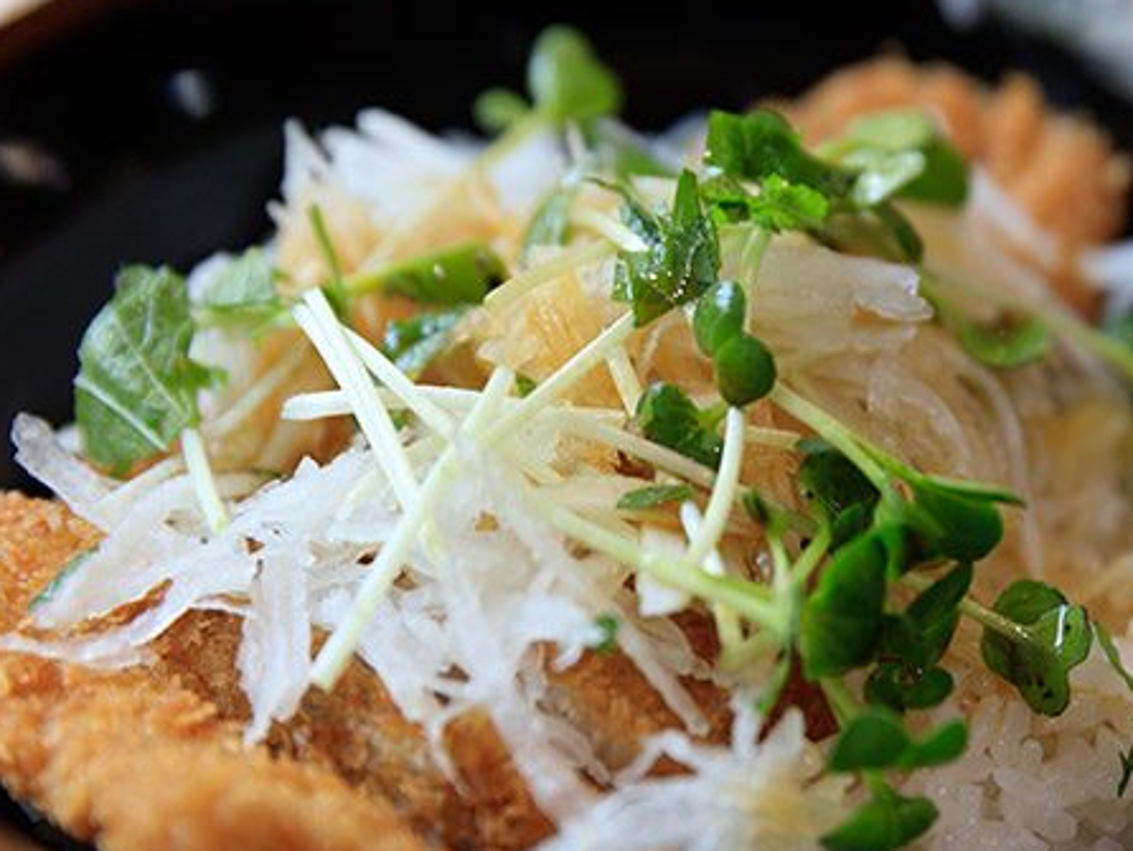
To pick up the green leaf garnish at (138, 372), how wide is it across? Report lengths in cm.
1.3
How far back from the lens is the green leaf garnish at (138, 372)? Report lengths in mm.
286
